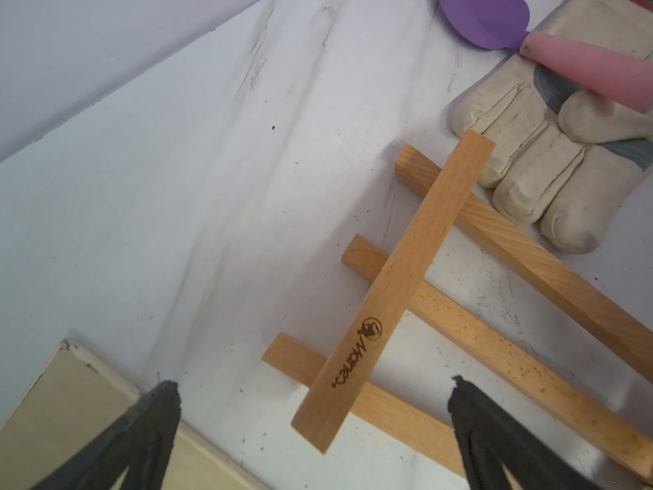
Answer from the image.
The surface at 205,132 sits 23.2 cm from the camera.
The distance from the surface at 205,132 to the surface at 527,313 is 28.3 cm.
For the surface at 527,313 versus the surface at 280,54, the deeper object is the surface at 280,54.
